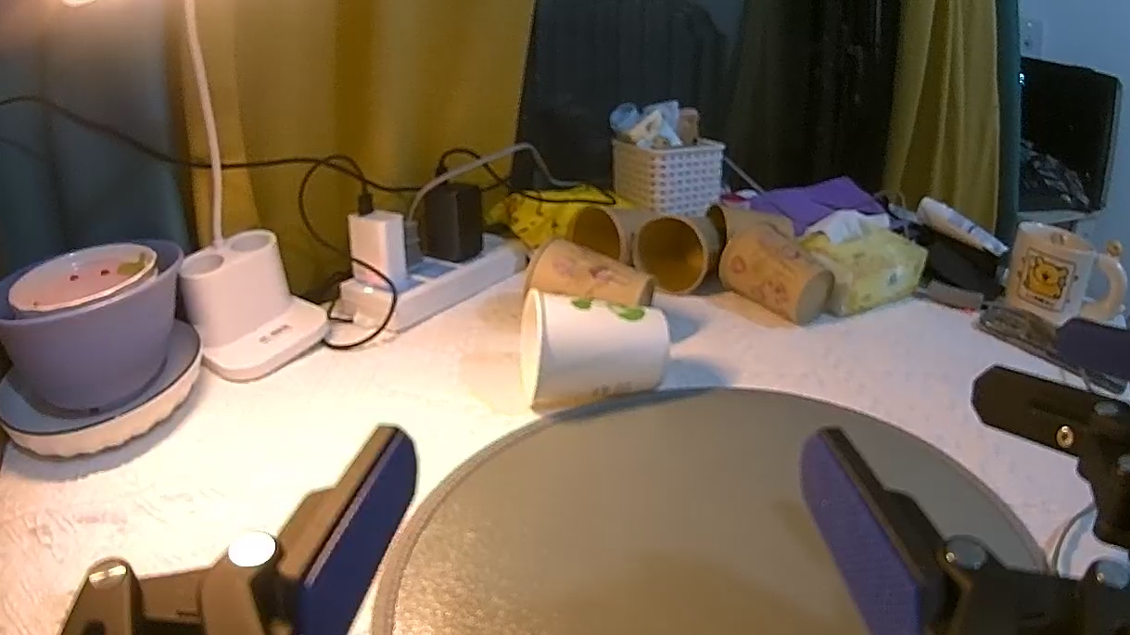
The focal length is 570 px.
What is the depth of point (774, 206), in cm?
65.1
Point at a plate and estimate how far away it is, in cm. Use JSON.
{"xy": [162, 392], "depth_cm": 26.3}
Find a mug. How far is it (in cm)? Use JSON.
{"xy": [1053, 262], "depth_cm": 43.8}
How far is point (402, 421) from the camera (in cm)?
31.8
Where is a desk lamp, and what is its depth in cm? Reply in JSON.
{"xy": [249, 325], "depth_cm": 37.1}
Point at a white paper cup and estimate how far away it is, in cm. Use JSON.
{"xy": [585, 350], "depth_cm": 32.0}
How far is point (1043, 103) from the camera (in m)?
1.365
